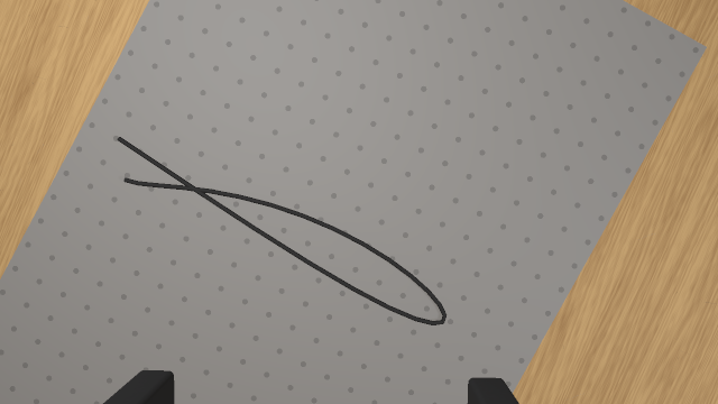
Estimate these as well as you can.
Query: i need the depth for the point at <324, 85>
Give it in centimetres. A rough figure will do. Leave out the unit.
Result: 38
Query: Is the point at <595, 168> less than 58 cm away from where the picture was taken?
Result: yep
Query: does the point at <120, 196> exceed 50 cm in distance from the camera
Result: nope
Query: I'd like the distance from the camera to the point at <462, 126>. Give it in centimetres. A rough figure will do. Leave out the unit.
Result: 38
